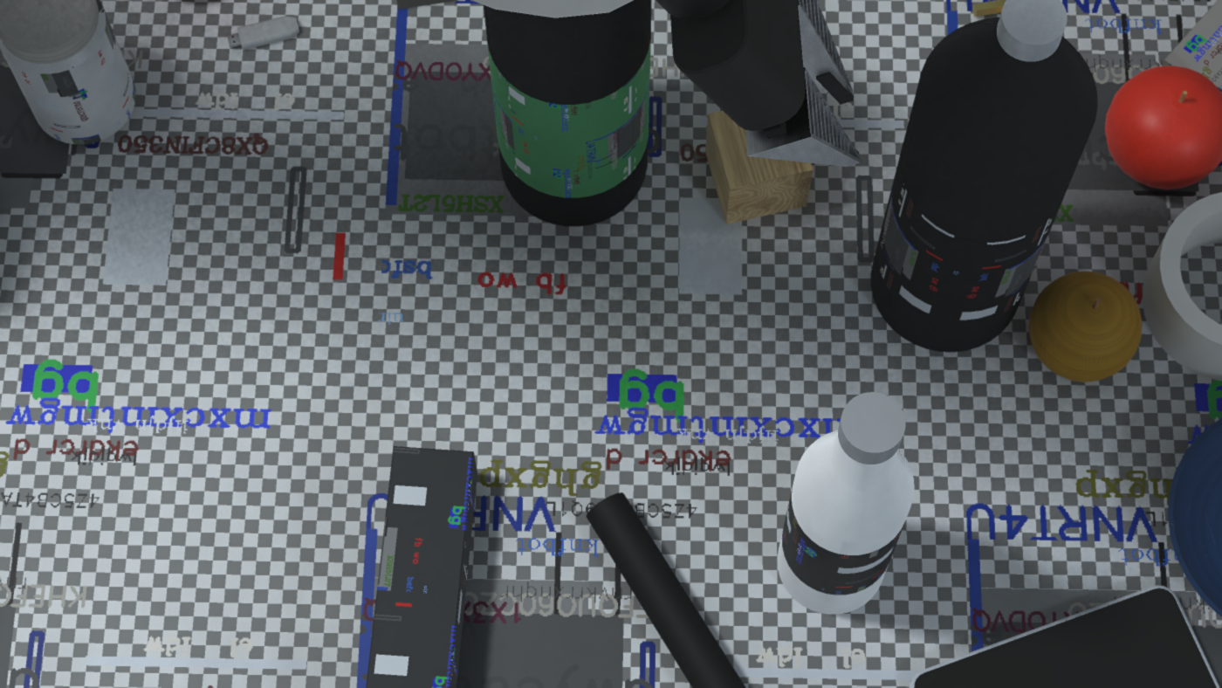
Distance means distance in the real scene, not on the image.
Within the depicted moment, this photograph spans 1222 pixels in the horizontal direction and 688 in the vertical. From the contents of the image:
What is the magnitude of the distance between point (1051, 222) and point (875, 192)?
18.2 centimetres

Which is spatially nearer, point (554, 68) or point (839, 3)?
point (554, 68)

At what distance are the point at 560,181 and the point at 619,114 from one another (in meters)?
0.073

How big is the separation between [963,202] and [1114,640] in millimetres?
275

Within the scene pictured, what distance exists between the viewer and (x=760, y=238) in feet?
4.494

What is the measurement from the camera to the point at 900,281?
4.234ft

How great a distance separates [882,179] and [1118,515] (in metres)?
0.243

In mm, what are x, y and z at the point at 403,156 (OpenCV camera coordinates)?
(-124, -112, 1390)

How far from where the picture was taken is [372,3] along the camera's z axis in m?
1.429

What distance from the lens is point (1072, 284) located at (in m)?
1.301

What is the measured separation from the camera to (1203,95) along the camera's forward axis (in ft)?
4.368

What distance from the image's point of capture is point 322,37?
142.0cm

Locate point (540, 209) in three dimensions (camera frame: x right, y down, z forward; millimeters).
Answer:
(-41, -79, 1360)

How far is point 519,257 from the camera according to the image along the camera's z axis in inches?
53.78

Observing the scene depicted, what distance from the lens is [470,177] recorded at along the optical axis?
1.385 metres

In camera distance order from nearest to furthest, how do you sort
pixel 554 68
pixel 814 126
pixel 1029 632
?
pixel 814 126 → pixel 554 68 → pixel 1029 632

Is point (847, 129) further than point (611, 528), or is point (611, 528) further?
point (847, 129)
